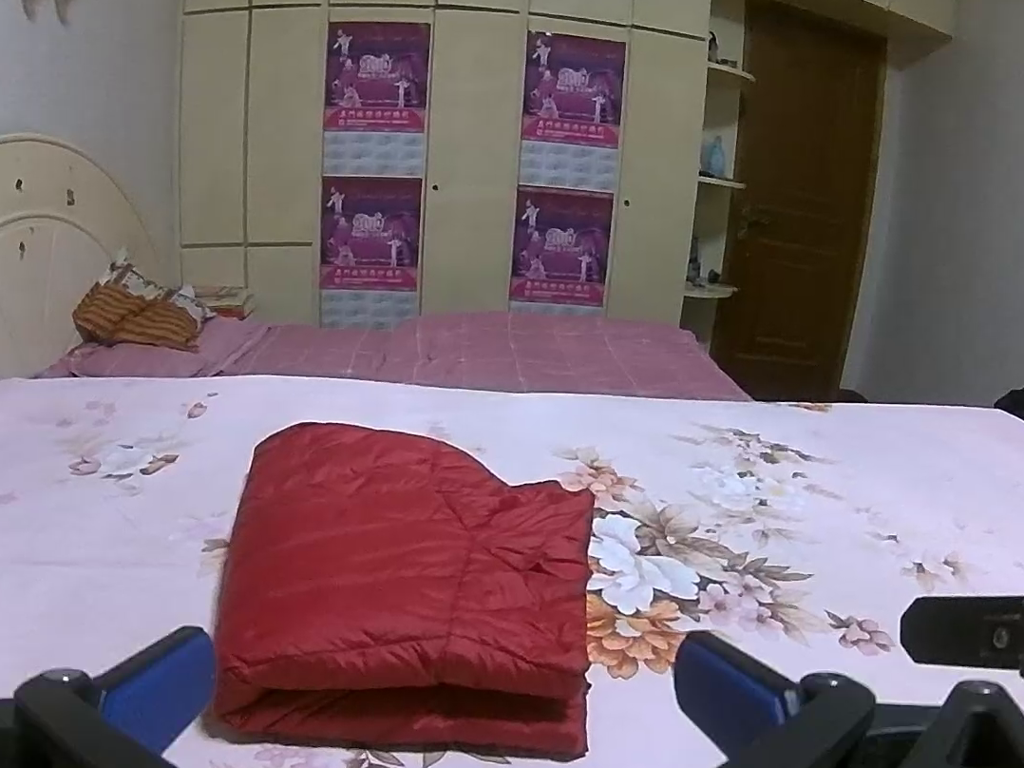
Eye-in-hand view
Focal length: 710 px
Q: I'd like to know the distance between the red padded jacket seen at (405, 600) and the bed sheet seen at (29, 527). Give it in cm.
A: 37.3
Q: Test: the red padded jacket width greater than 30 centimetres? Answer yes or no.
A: No.
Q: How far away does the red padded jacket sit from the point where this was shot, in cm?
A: 36.1
